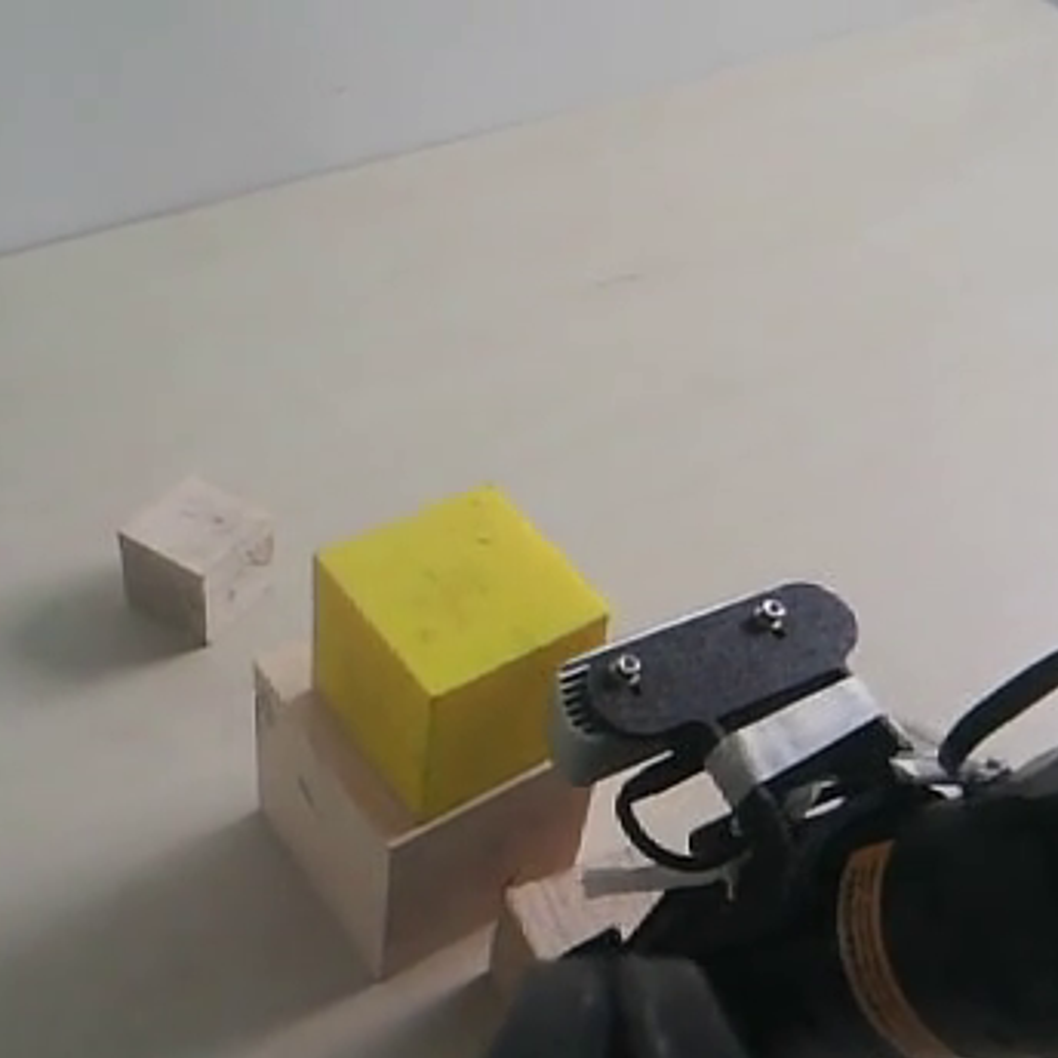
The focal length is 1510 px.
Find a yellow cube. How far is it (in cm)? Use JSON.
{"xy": [453, 613], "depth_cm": 41.3}
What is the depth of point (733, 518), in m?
0.66
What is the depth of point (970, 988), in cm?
30.8
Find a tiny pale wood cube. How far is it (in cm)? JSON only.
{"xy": [195, 545], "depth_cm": 54.9}
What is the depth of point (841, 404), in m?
0.72
